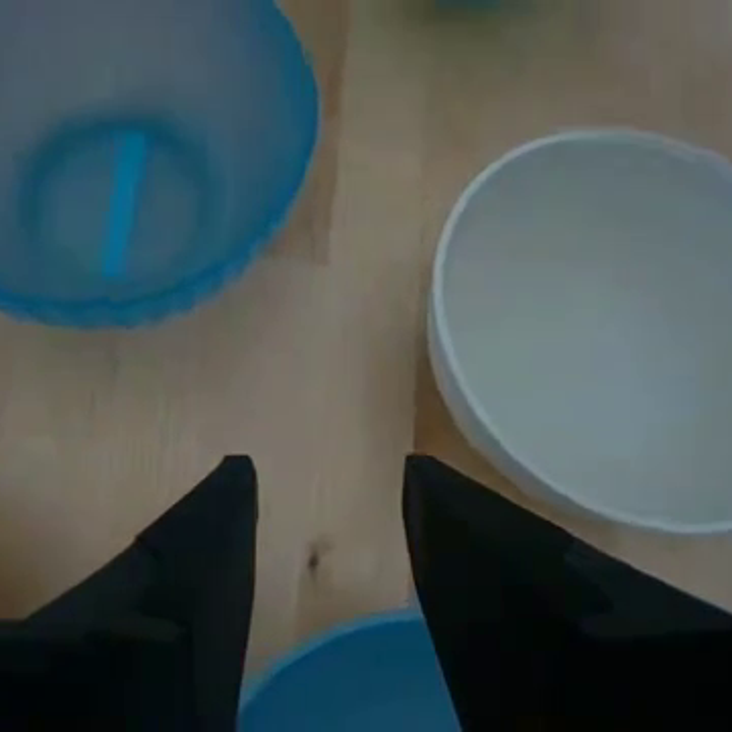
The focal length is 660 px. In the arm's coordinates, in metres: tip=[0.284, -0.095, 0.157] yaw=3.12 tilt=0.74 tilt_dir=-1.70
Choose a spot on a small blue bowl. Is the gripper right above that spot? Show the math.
Small blue bowl: at (344, 682)
Spot straight below the gripper: (265, 577)
Gap right in the image ~ 0.024 m
Gap up in the image ~ -0.035 m
Image right, in the arm's axes = (cos(yaw), sin(yaw)) = (cos(3.12), sin(3.12)) = (-1.000, 0.022)
Image up, in the arm's axes = (-sin(yaw), cos(yaw)) = (-0.022, -1.000)
Move = gap right * image right + gap up * image up = 0.024 * (-1.000, 0.022) + (-0.035) * (-0.022, -1.000) = (-0.023, 0.036) m
Goal = tip + move = (0.284, -0.095) + (-0.023, 0.036) = (0.261, -0.059) m
Length of the move = sqrt((-0.023)**2 + 0.036**2) = 0.043 m
Lined up (within 0.02 m)? 0.043 >= 0.02, so no
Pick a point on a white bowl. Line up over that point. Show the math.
White bowl: at (639, 336)
Spot straight below the gripper: (265, 577)
Gap right in the image ~ 0.163 m
Gap up in the image ~ 0.101 m
Image right, in the arm's axes = (cos(yaw), sin(yaw)) = (cos(3.12), sin(3.12)) = (-1.000, 0.022)
Image up, in the arm's axes = (-sin(yaw), cos(yaw)) = (-0.022, -1.000)
Move = gap right * image right + gap up * image up = 0.163 * (-1.000, 0.022) + 0.101 * (-0.022, -1.000) = (-0.165, -0.097) m
Goal = tip + move = (0.284, -0.095) + (-0.165, -0.097) = (0.119, -0.192) m
Length of the move = sqrt((-0.165)**2 + (-0.097)**2) = 0.191 m
Lined up already (within 0.02 m)? 0.191 >= 0.02, so no
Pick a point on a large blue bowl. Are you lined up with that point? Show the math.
Large blue bowl: at (80, 151)
Spot straight below the gripper: (265, 577)
Gap right in the image ~ -0.090 m
Gap up in the image ~ 0.191 m
Image right, in the arm's axes = (cos(yaw), sin(yaw)) = (cos(3.12), sin(3.12)) = (-1.000, 0.022)
Image up, in the arm's axes = (-sin(yaw), cos(yaw)) = (-0.022, -1.000)
Move = gap right * image right + gap up * image up = -0.090 * (-1.000, 0.022) + 0.191 * (-0.022, -1.000) = (0.086, -0.193) m
Goal = tip + move = (0.284, -0.095) + (0.086, -0.193) = (0.370, -0.288) m
Length of the move = sqrt(0.086**2 + (-0.193)**2) = 0.211 m
Lined up (within 0.02 m)? 0.211 >= 0.02, so no
